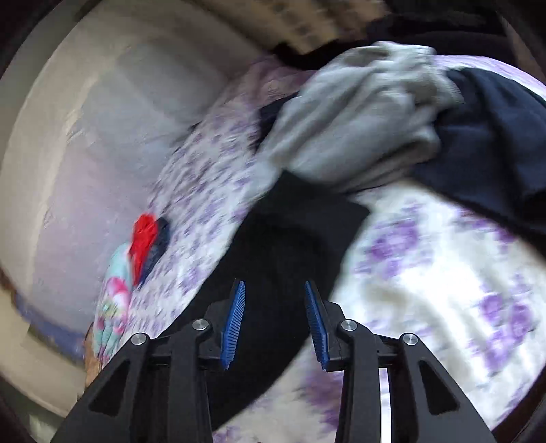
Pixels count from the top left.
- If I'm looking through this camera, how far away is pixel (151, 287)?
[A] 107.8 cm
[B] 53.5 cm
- [B] 53.5 cm
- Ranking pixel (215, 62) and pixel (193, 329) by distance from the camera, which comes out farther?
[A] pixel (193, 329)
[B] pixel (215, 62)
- [B] pixel (215, 62)
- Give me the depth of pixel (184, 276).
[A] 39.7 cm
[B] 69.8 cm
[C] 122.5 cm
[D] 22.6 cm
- [A] 39.7 cm
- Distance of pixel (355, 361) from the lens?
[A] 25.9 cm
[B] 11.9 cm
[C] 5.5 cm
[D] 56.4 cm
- [C] 5.5 cm
